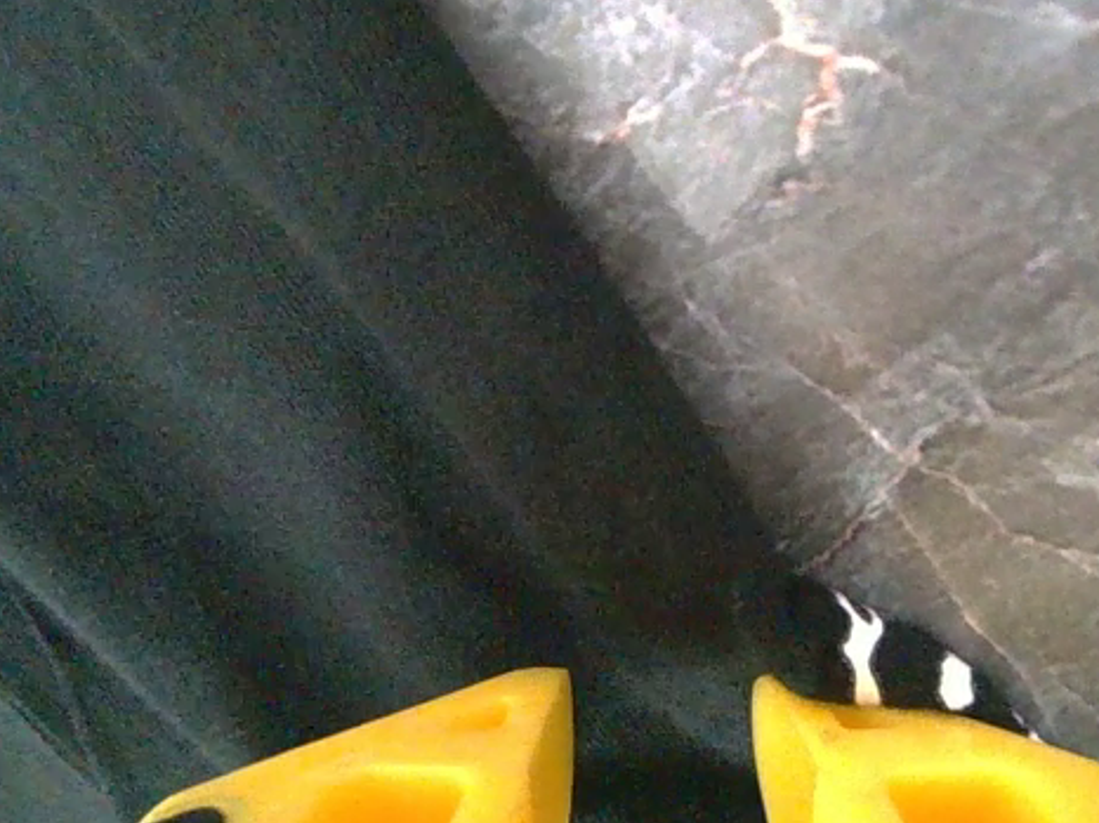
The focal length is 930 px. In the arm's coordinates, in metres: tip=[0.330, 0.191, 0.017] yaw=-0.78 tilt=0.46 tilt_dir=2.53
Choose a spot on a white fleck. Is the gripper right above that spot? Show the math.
White fleck: pixel (864, 630)
Where the gripper would land: (676, 709)
Offset right in the image: about 0.017 m
Offset up in the image: about 0.015 m
Image right, in the arm's axes = (cos(yaw), sin(yaw)) = (cos(-0.78), sin(-0.78)) = (0.711, -0.703)
Image up, in the arm's axes = (-sin(yaw), cos(yaw)) = (0.703, 0.711)
Move = offset right * image right + offset up * image up = 0.017 * (0.711, -0.703) + 0.015 * (0.703, 0.711) = (0.023, -0.001) m
New position = tip + move = (0.330, 0.191) + (0.023, -0.001) = (0.353, 0.190) m
Length of the move = sqrt(0.023^2 + (-0.001)^2) = 0.023 m
Lined up (within 0.02 m)? 0.023 >= 0.02, so no
